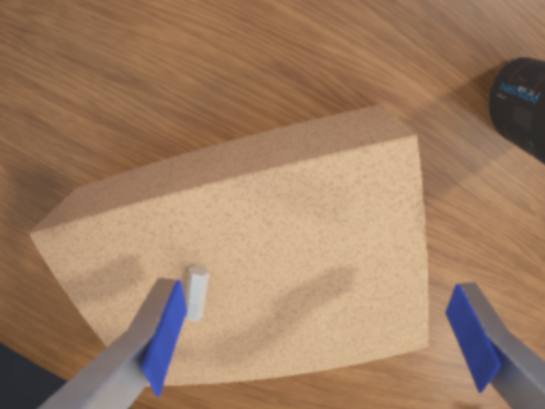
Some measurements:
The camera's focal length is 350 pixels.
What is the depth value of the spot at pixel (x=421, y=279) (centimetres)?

The spot at pixel (x=421, y=279) sits about 15.8 centimetres away.

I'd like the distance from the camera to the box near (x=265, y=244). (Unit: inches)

It's 5.9 inches away.

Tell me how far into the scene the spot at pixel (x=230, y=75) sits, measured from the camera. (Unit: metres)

Somewhere near 0.173 metres.

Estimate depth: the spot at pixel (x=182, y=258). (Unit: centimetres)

It's 15.8 centimetres away.

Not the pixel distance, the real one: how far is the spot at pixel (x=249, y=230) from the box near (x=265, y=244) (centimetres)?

It's about 0.9 centimetres.

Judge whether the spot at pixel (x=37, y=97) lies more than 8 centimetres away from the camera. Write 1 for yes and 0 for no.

1

